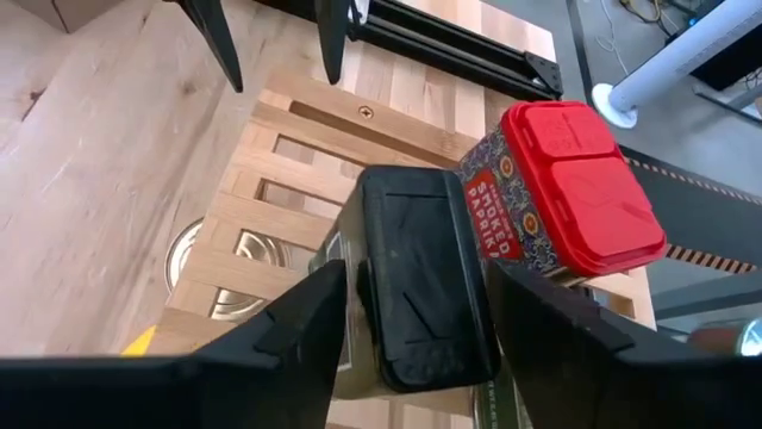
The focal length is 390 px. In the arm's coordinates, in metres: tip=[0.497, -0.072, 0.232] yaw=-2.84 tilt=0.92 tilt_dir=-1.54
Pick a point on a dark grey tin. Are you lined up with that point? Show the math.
Dark grey tin: pixel (416, 274)
Where the gripper would land if lowered vertically: (416, 280)
Offset right in the image ≈ -0.006 m
Offset up in the image ≈ -0.002 m
Image right, in the arm's axes = (cos(yaw), sin(yaw)) = (cos(-2.84), sin(-2.84)) = (-0.955, -0.297)
Image up, in the arm's axes = (-sin(yaw), cos(yaw)) = (0.297, -0.955)
Move = offset right * image right + offset up * image up = -0.006 * (-0.955, -0.297) + (-0.002) * (0.297, -0.955) = (0.005, 0.004) m
Target = tip + move = (0.497, -0.072) + (0.005, 0.004) = (0.502, -0.068) m
Length of the move = sqrt(0.005^2 + 0.004^2) = 0.006 m
Lined up (within 0.02 m)? 0.006 < 0.02, so yes
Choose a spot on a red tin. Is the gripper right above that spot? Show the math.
Red tin: pixel (560, 196)
Where the gripper would land if lowered vertically: (416, 280)
Offset right in the image ≈ 0.045 m
Offset up in the image ≈ 0.029 m
Image right, in the arm's axes = (cos(yaw), sin(yaw)) = (cos(-2.84), sin(-2.84)) = (-0.955, -0.297)
Image up, in the arm's axes = (-sin(yaw), cos(yaw)) = (0.297, -0.955)
Move = offset right * image right + offset up * image up = 0.045 * (-0.955, -0.297) + 0.029 * (0.297, -0.955) = (-0.034, -0.041) m
Target = tip + move = (0.497, -0.072) + (-0.034, -0.041) = (0.463, -0.113) m
Length of the move = sqrt((-0.034)^2 + (-0.041)^2) = 0.053 m
Lined up (within 0.02 m)? 0.053 >= 0.02, so no
